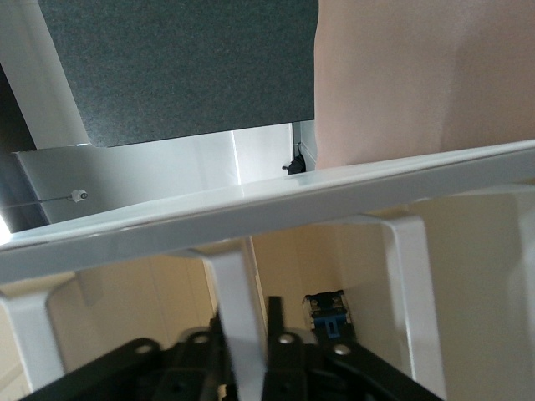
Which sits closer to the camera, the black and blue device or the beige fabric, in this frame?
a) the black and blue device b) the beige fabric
a)

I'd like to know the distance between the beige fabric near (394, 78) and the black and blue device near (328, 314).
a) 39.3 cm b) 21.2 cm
b)

